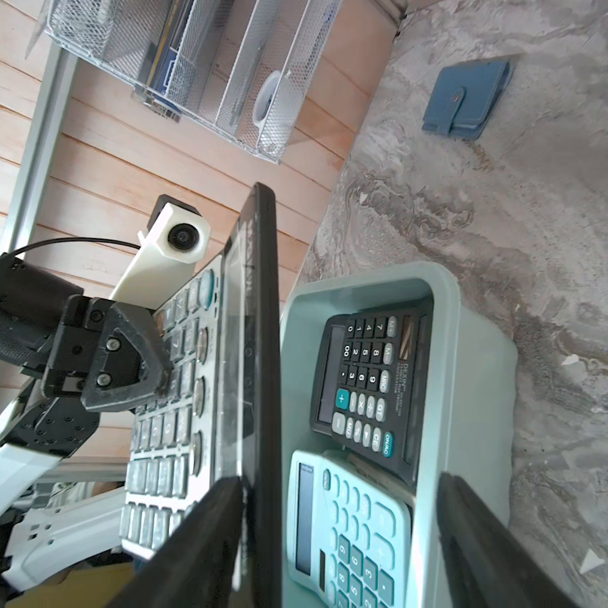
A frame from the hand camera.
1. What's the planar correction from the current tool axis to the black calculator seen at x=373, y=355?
1.0 in to the right and 3.6 in down
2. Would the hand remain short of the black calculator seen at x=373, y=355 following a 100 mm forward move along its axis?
yep
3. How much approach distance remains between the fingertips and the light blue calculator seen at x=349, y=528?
4.4 in
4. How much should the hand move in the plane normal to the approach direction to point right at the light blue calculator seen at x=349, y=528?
0.2 in to the right and 7.9 in down
